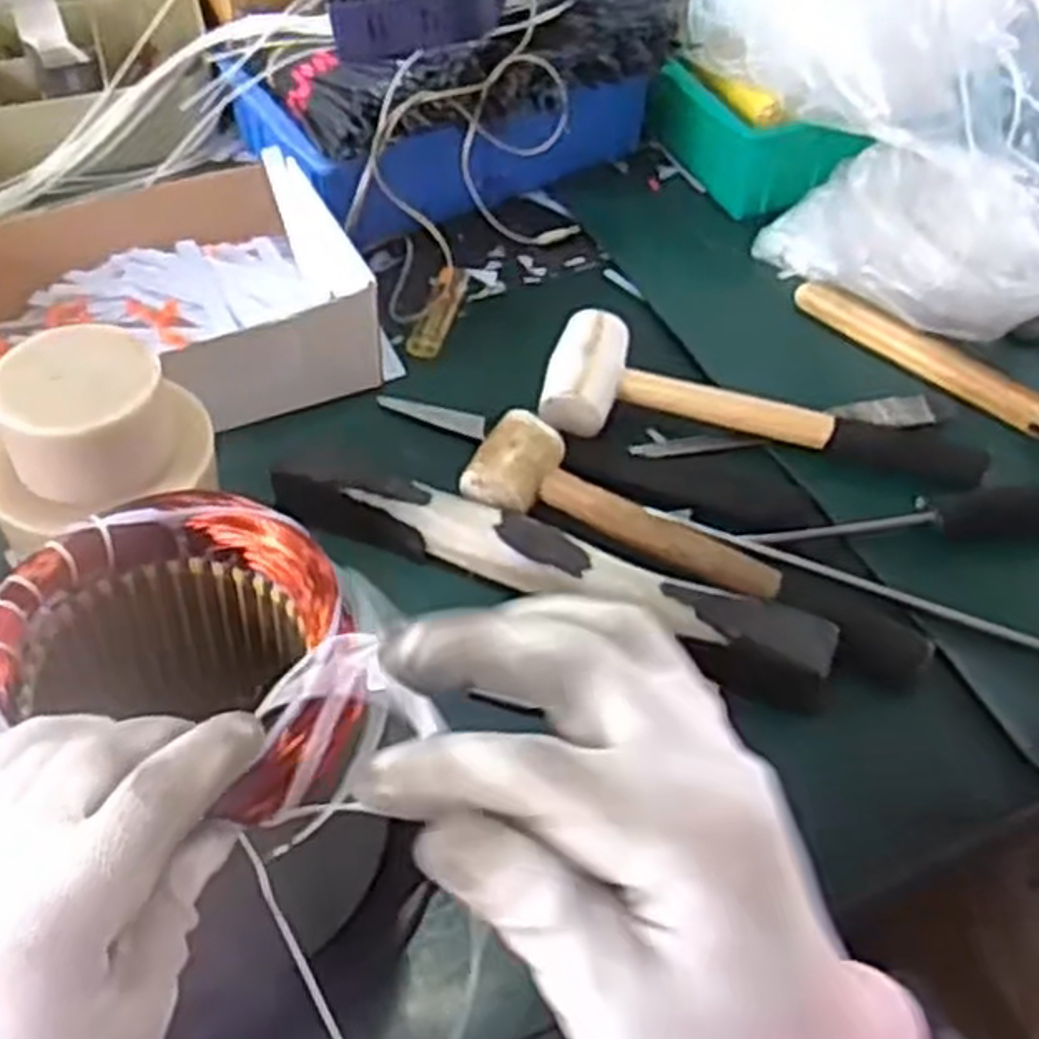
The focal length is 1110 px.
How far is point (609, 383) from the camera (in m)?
0.655
